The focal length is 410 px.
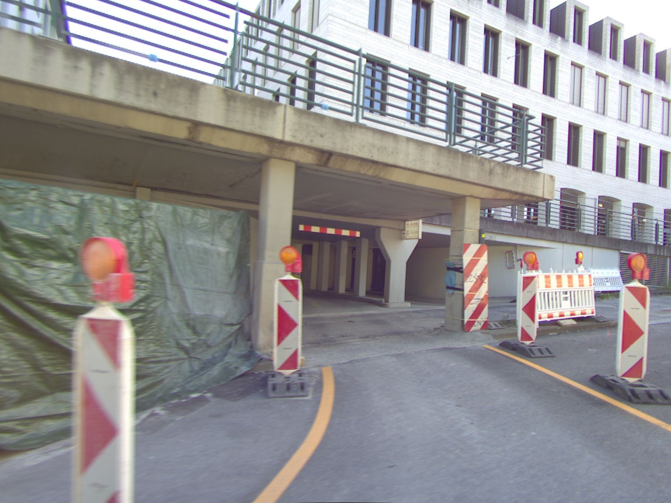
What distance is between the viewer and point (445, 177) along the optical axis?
730cm

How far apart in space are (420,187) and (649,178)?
98.4 feet

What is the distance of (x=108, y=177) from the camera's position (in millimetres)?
8985

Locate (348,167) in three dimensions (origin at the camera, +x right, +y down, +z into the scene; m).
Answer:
(0.21, -1.26, 6.51)

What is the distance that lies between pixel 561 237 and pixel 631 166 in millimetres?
16725

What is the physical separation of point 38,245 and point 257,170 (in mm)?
4543

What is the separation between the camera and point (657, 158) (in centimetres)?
2995

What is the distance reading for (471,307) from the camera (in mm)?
7748

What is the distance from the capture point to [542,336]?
7.58 metres

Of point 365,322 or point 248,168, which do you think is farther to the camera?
point 365,322

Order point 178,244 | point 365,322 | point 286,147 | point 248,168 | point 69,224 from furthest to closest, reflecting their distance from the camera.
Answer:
point 365,322, point 248,168, point 286,147, point 178,244, point 69,224

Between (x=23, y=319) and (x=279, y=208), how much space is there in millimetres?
3437

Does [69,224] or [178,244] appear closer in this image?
[69,224]

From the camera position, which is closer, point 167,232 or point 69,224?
point 69,224

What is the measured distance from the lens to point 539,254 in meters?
16.3

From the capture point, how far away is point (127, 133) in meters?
5.34

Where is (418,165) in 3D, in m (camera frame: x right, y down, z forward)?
(1.37, -1.37, 6.79)

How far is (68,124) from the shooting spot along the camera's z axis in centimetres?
519

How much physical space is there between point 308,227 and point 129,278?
31.8ft

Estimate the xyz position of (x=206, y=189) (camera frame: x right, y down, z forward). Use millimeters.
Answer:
(-2992, -1378, 9719)

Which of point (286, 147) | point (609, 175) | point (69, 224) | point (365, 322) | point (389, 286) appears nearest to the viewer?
point (69, 224)

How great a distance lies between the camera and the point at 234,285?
19.1 ft

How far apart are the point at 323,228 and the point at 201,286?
22.7 feet
